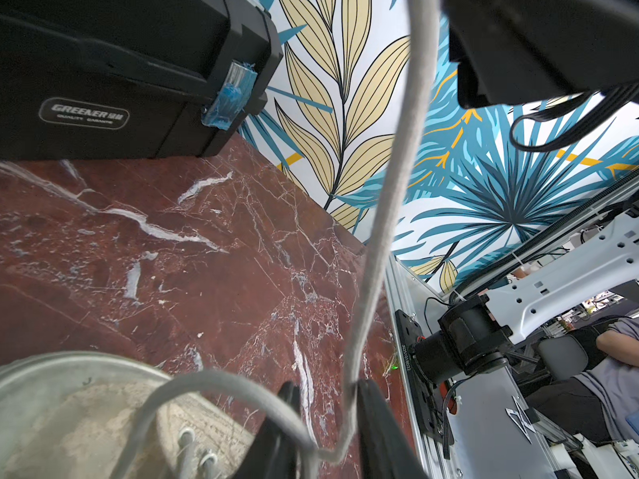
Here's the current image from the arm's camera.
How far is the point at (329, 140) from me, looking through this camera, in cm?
56.9 cm.
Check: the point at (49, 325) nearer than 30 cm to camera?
Yes.
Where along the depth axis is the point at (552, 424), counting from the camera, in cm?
73.6 cm.
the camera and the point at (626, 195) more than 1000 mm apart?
No.
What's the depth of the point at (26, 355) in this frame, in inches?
6.2 in.
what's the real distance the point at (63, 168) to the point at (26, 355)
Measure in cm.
15.2 cm.
